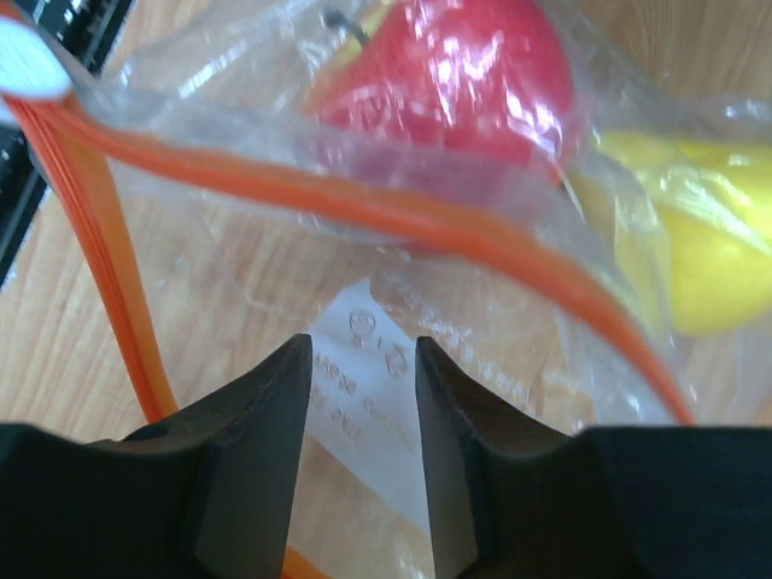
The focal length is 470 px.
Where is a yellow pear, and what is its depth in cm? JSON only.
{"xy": [708, 187], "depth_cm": 15.9}
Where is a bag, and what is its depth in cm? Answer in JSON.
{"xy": [287, 169], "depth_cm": 16.9}
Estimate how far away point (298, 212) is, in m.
0.174
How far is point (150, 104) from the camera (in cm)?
16.0
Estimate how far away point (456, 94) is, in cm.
15.7
